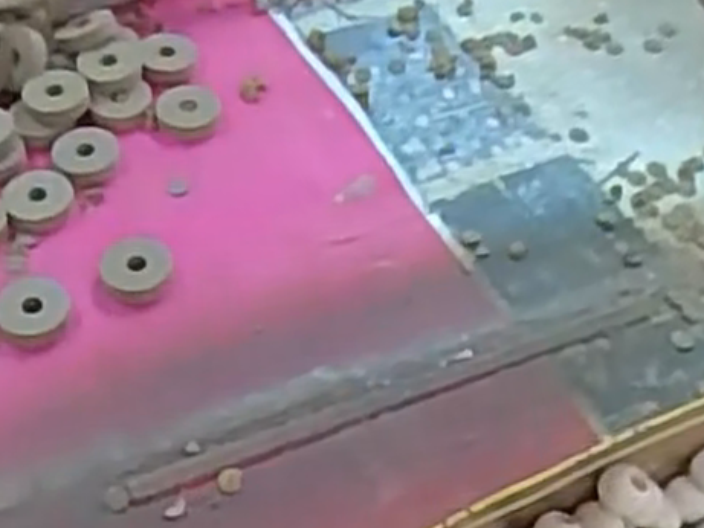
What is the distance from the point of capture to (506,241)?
58.9 cm

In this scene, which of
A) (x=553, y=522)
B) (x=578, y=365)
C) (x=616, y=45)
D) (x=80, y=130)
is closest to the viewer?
(x=553, y=522)

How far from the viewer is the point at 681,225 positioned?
0.599 metres

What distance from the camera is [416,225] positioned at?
0.600m

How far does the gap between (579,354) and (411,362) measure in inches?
3.10

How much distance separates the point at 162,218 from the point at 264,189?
0.178 feet

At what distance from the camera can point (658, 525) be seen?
457mm

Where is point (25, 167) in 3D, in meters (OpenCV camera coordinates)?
(-0.172, -0.051, 0.602)

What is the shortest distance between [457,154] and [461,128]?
0.064 feet

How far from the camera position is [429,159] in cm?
62.9

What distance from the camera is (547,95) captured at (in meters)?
0.667

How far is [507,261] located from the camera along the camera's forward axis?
1.908 feet

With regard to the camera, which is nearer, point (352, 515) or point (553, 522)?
point (553, 522)

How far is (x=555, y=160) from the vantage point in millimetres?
634

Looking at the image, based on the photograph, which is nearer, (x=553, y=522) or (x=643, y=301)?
(x=553, y=522)

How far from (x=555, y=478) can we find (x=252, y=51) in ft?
1.135

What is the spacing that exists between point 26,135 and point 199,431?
0.211 m

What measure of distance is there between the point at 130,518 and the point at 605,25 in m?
0.419

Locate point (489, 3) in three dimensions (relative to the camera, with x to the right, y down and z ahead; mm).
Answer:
(83, -158, 712)

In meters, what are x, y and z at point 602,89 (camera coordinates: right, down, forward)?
(0.143, -0.100, 0.672)

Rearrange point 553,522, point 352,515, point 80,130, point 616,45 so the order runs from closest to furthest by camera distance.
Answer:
point 553,522 < point 352,515 < point 80,130 < point 616,45

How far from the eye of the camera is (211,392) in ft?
1.715

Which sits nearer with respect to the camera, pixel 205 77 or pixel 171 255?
pixel 171 255
